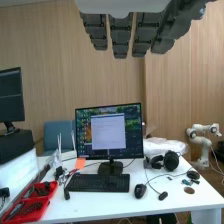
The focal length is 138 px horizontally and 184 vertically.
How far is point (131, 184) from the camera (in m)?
0.930
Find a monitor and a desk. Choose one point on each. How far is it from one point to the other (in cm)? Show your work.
Monitor: pixel (109, 132), depth ≈ 108.7 cm
Desk: pixel (119, 200), depth ≈ 81.2 cm
Gap in the image plane ≈ 28.2 cm
Depth gap = 108.7 − 81.2 = 27.5 cm
Total distance = √(gap in the image plane² + depth gap²) = √(28.2² + 27.5²) = 39.4 cm
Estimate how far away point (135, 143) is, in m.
1.055
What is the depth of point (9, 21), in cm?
267.0
